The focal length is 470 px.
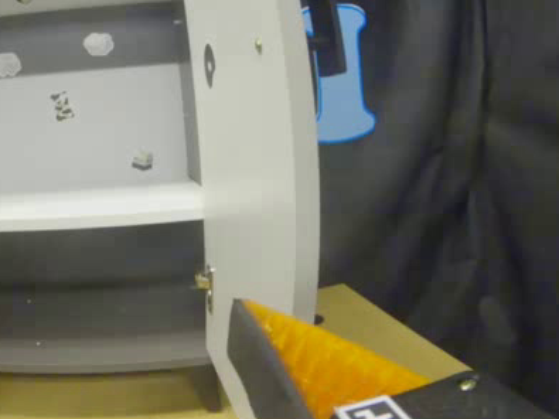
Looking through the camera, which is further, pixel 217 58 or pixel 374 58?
pixel 374 58

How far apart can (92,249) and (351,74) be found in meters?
0.562

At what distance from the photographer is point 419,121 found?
846 millimetres

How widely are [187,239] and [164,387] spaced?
0.271 m

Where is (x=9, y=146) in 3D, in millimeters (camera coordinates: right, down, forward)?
(-389, -96, 567)

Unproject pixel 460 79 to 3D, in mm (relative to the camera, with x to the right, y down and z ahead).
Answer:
(388, -262, 848)

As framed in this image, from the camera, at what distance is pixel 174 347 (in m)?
0.547

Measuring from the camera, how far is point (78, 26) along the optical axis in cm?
55.9

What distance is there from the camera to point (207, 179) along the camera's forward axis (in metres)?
0.425

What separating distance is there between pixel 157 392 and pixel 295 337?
489 millimetres

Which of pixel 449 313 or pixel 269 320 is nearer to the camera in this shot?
pixel 269 320

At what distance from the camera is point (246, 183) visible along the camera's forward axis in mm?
304

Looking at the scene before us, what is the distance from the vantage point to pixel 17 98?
0.555 m

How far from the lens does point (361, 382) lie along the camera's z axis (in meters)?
0.114

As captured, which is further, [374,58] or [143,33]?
[374,58]

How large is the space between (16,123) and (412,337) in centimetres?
72.2

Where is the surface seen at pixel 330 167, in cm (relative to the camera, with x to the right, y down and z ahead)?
(9.4, -8.1, 82.6)

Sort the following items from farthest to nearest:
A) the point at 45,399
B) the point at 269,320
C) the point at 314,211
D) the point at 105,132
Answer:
the point at 105,132 → the point at 45,399 → the point at 314,211 → the point at 269,320

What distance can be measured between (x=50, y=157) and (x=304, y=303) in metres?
0.513

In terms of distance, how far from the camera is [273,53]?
22.2cm

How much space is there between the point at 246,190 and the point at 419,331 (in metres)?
0.862

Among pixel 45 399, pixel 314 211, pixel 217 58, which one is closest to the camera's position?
pixel 314 211

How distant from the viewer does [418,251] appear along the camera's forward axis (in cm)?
93.0
